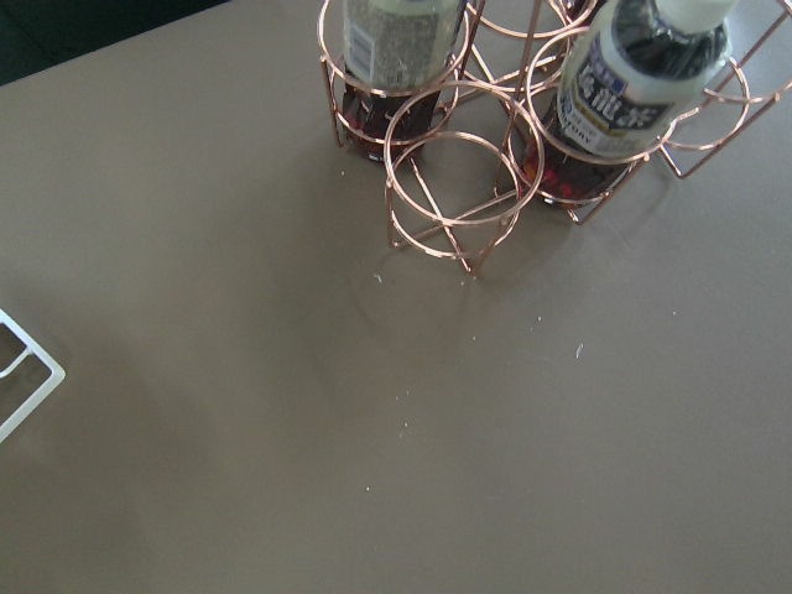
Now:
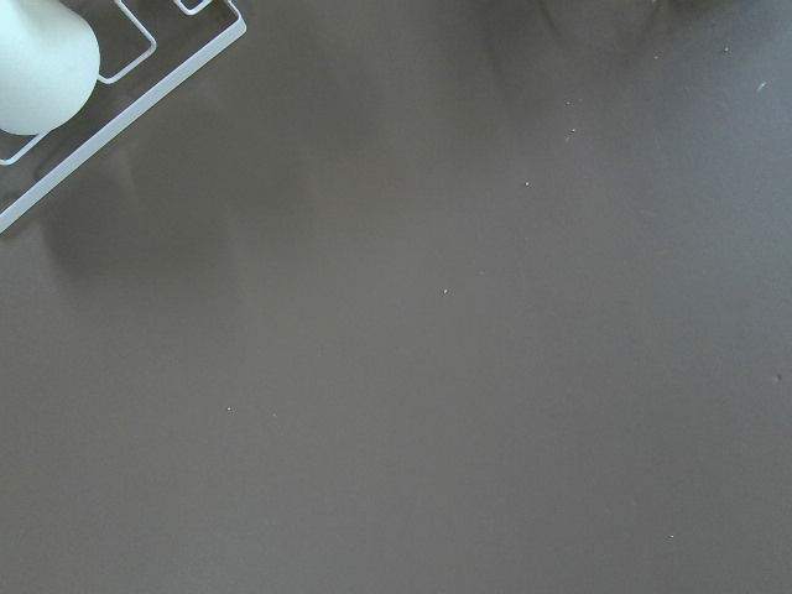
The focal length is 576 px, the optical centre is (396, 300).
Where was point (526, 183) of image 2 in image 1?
[367, 489]
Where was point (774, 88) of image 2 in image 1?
[591, 349]
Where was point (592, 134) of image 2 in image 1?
[424, 425]
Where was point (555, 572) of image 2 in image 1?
out of view
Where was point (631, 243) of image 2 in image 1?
[481, 535]
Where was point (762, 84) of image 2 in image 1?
[580, 347]
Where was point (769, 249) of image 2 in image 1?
[617, 516]
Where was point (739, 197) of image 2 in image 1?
[578, 466]
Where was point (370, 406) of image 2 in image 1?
out of view
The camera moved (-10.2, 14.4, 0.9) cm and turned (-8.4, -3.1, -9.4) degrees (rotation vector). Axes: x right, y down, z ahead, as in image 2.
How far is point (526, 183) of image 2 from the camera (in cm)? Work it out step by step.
Match in image 1: (367, 489)
Lens distortion: small
Corrected for the turn = (367, 489) rotated by (8.4, 3.1, 9.4) degrees = (376, 395)
Disparity in y = 395 - 183 = 212 px
Pixels from centre = 395 - 300 = 95 px
Depth = (focal length * move down - pixels from centre * move ahead) / disparity = (576 * 14.4 - 95 * 0.9) / 212 = (8294.4 - 85.5) / 212 = 8208.9 / 212 = 38.7 cm
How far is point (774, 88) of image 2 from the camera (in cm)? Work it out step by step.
Match in image 1: (591, 349)
Lens distortion: small
Corrected for the turn = (591, 349) rotated by (8.4, 3.1, 9.4) degrees = (621, 299)
Disparity in y = 299 - 88 = 211 px
Pixels from centre = 299 - 300 = -1 px
Depth = (focal length * move down - pixels from centre * move ahead) / disparity = (576 * 14.4 - (-1) * 0.9) / 211 = (8294.4 - (-0.9)) / 211 = 8295.3 / 211 = 39.3 cm
